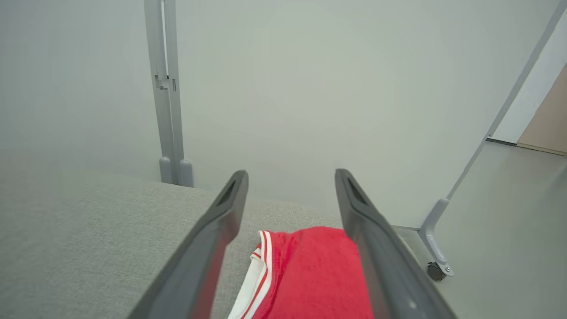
Question: the spot at (336, 137) further than 500 mm from cam
Answer in JSON.
Answer: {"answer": true}

Question: Work out how far the spot at (415, 119) is from the camera's viewpoint. I need it in millimeters. Answer in JSON.
Answer: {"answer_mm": 672}

Question: Would you say the spot at (53, 196) is behind the spot at (101, 109), depth-wise, from the camera's view? Answer in JSON.
Answer: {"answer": false}

Question: Range to the spot at (412, 146) (millimeters)? Answer in JSON.
Answer: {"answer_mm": 714}

Question: The spot at (482, 89) is how far from the camera (millimeters)? Answer in JSON.
Answer: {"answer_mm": 628}

Question: what depth is the spot at (392, 161) at
I need it in millimeters. Answer in JSON.
Answer: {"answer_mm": 741}

